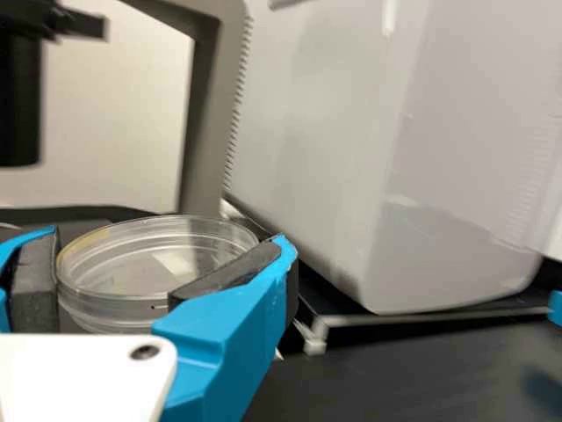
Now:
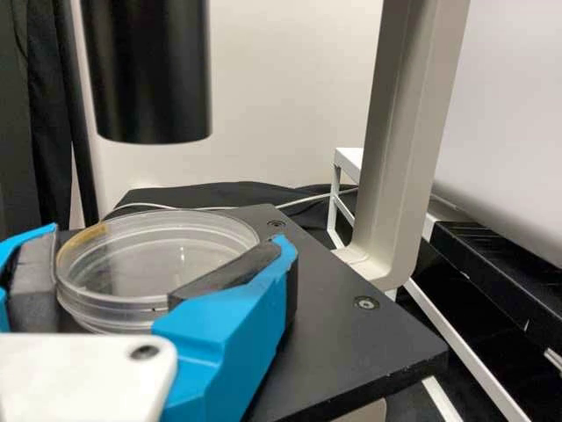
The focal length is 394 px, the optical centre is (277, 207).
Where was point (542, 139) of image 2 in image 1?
[300, 182]
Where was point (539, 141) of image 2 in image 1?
[298, 184]
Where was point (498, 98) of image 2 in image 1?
[280, 154]
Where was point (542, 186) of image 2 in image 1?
[301, 214]
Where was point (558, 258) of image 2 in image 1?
[309, 260]
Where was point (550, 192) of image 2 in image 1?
[304, 218]
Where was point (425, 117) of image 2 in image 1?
[211, 163]
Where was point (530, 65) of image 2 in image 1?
[294, 134]
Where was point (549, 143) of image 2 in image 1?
[303, 185]
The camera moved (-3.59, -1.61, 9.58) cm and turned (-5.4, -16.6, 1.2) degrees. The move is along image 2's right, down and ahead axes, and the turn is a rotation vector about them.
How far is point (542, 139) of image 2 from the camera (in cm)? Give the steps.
Match in image 1: (300, 182)
Lens distortion: small
Without the rotation = (300, 182) rotated by (5.4, 16.6, -1.2) degrees = (420, 140)
Shift in x = 420 - 542 = -122 px
Pixels from centre = 420 - 277 = 143 px
Depth = (focal length * move right - pixels from centre * move ahead) / shift = (394 * (-3.59) - 143 * 9.58) / (-122) = (-1414.46 - 1369.94) / (-122) = -2784.4 / (-122) = 22.8 cm
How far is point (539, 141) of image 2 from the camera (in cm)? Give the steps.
Match in image 1: (298, 184)
Lens distortion: small
Without the rotation = (298, 184) rotated by (5.4, 16.6, -1.2) degrees = (418, 142)
Shift in x = 418 - 539 = -121 px
Pixels from centre = 418 - 277 = 141 px
Depth = (focal length * move right - pixels from centre * move ahead) / shift = (394 * (-3.59) - 141 * 9.58) / (-121) = (-1414.46 - 1350.78) / (-121) = -2765.24 / (-121) = 22.9 cm
